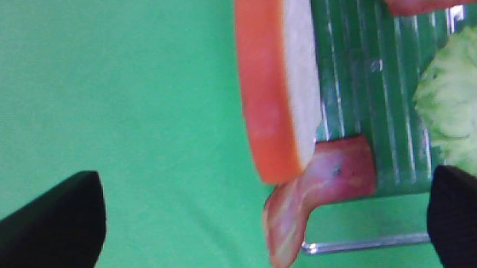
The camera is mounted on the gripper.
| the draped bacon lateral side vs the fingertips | right |
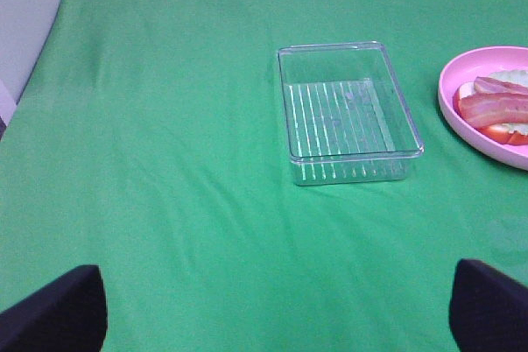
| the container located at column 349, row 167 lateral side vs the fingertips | right |
